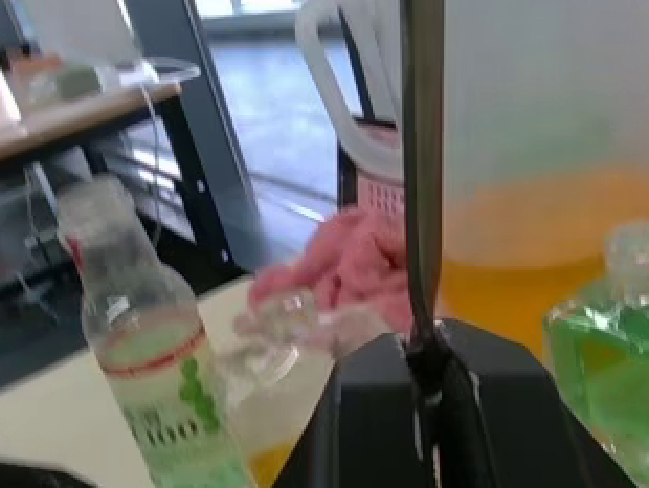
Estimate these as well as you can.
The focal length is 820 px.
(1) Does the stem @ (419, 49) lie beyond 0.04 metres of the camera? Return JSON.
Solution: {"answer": true}
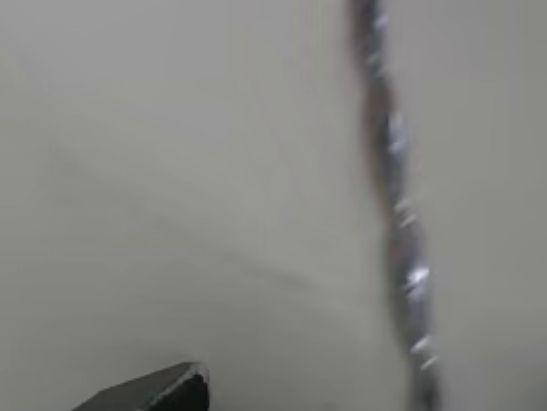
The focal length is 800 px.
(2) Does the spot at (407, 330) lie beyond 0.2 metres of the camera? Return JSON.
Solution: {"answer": false}
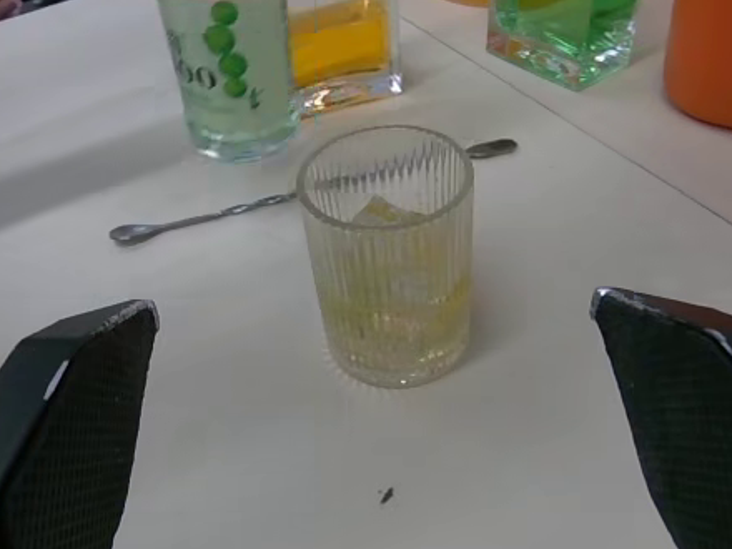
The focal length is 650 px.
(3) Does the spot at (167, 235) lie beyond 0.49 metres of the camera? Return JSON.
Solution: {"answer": false}
